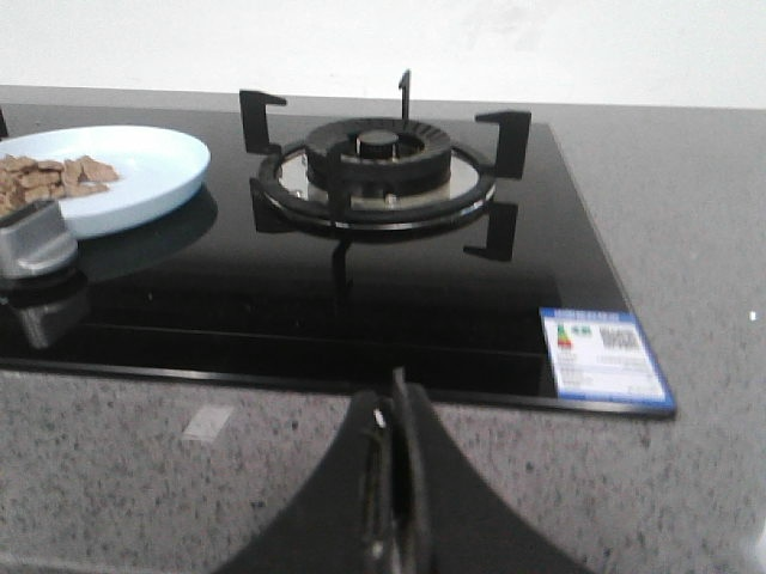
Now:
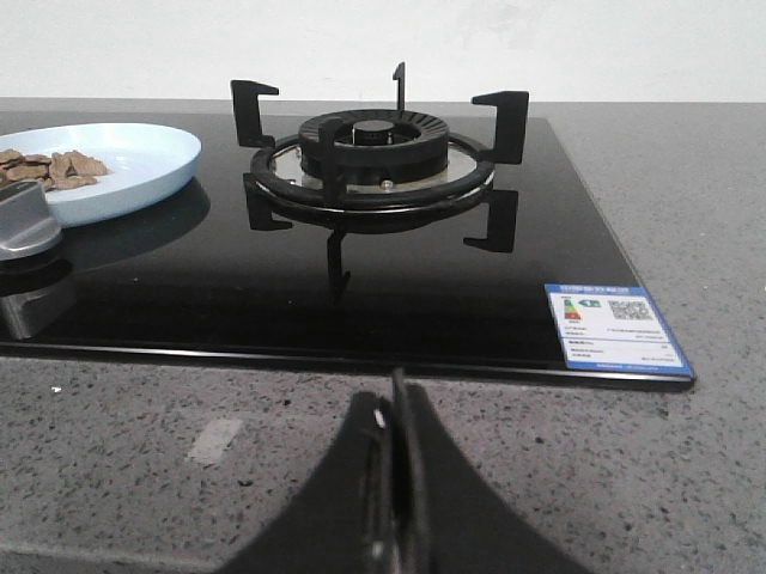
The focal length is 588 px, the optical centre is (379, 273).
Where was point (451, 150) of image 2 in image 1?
[454, 159]
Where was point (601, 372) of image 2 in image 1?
[589, 401]
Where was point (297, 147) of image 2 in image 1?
[303, 154]
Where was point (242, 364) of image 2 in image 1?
[252, 384]
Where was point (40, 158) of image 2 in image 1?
[52, 165]
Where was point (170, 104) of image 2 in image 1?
[176, 100]
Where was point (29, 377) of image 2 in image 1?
[52, 394]
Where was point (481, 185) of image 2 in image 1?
[482, 200]
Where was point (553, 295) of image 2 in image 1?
[547, 321]
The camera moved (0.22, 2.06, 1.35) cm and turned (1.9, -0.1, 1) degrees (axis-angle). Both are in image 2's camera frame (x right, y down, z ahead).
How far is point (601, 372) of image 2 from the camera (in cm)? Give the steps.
In image 1: (589, 401)
Lens distortion: small
Corrected for the turn = (589, 401) rotated by (-1.9, 0.1, -1) degrees = (594, 418)
Shift in y = 418 - 372 = 46 px
Pixels from centre = 418 - 273 = 145 px
Depth = (focal length * move down - pixels from centre * move ahead) / shift = (588 * 2.06 - 145 * 1.35) / 46 = (1211.28 - 195.75) / 46 = 1015.53 / 46 = 22.1 cm
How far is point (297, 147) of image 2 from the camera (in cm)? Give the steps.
In image 1: (303, 154)
Lens distortion: small
Corrected for the turn = (303, 154) rotated by (-1.9, 0.1, -1) degrees = (303, 176)
Shift in y = 176 - 147 = 29 px
Pixels from centre = 176 - 273 = -97 px
Depth = (focal length * move down - pixels from centre * move ahead) / shift = (588 * 2.06 - (-97) * 1.35) / 29 = (1211.28 - (-130.95)) / 29 = 1342.23 / 29 = 46.3 cm
